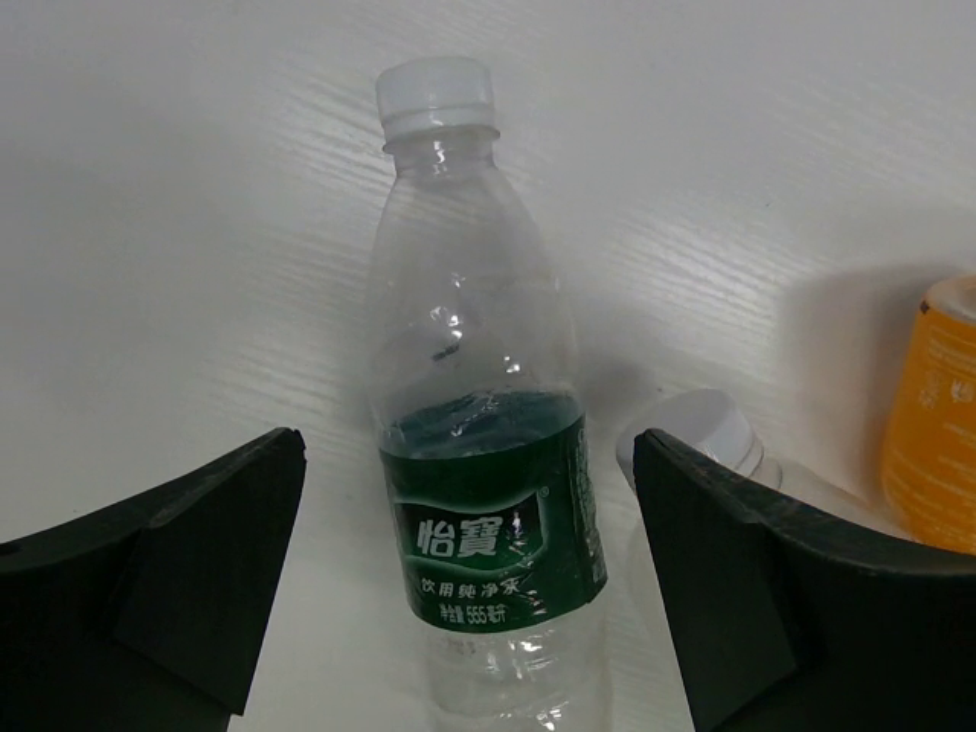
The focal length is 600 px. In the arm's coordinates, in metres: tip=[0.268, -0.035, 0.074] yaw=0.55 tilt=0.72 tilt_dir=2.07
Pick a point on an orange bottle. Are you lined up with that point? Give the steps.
Orange bottle: pixel (931, 441)
Going straight down, the gripper lands at: (468, 432)
Offset right in the picture: about 0.142 m
Offset up in the picture: about -0.011 m
Picture right, in the arm's axes = (cos(yaw), sin(yaw)) = (cos(0.55), sin(0.55)) = (0.853, 0.523)
Picture up, in the arm's axes = (-sin(yaw), cos(yaw)) = (-0.523, 0.853)
Move = offset right * picture right + offset up * picture up = 0.142 * (0.853, 0.523) + (-0.011) * (-0.523, 0.853) = (0.127, 0.065) m
Goal = tip + move = (0.268, -0.035) + (0.127, 0.065) = (0.395, 0.030) m
Length of the move = sqrt(0.127^2 + 0.065^2) = 0.143 m
Lined up (within 0.02 m)? 0.143 >= 0.02, so no
